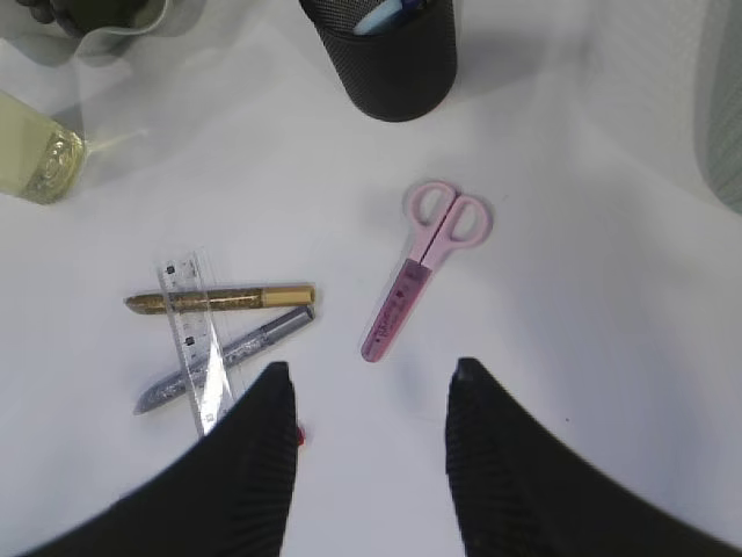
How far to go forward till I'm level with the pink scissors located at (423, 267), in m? 0.222 meters
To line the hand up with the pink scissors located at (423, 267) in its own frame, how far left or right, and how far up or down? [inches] 1.5 inches right / 3.2 inches down
